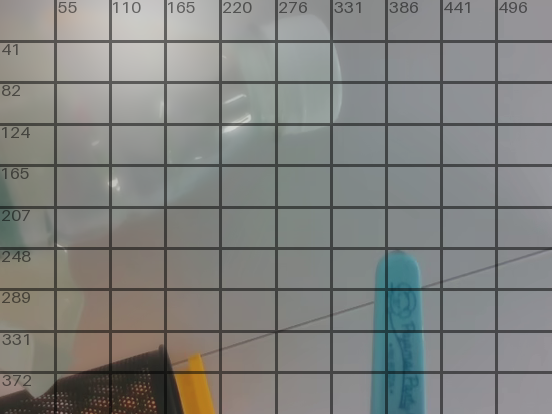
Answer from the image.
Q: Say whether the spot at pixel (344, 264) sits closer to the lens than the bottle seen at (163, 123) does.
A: no
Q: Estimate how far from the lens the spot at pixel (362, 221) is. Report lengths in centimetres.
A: 50.1
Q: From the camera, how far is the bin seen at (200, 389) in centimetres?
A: 46.5
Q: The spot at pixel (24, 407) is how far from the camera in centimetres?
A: 27.6
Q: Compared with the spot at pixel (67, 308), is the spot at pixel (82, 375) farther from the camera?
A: no
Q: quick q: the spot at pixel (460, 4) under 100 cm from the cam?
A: yes
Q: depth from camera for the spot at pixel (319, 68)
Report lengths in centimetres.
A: 14.5
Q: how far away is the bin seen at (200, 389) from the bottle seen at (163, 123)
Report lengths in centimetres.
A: 37.4
